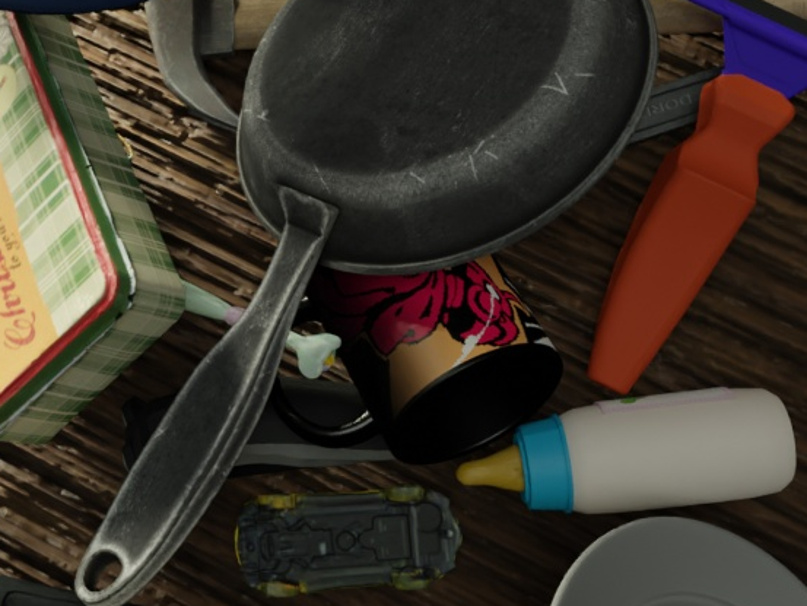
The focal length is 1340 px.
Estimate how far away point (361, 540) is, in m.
0.613
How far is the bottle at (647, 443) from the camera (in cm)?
60.9
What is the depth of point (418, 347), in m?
0.553
